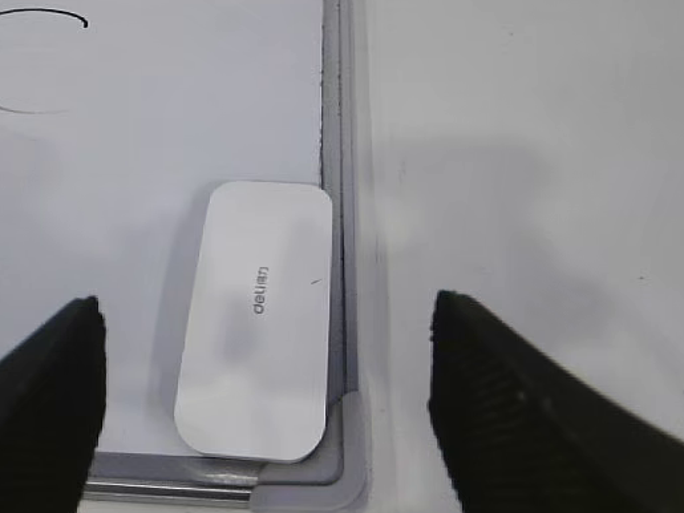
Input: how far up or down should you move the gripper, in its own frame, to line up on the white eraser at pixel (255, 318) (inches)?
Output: Move the gripper 3.5 inches down.
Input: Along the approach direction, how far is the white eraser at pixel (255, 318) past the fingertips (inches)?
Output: Around 5.3 inches to go.
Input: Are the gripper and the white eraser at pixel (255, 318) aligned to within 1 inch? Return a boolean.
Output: false
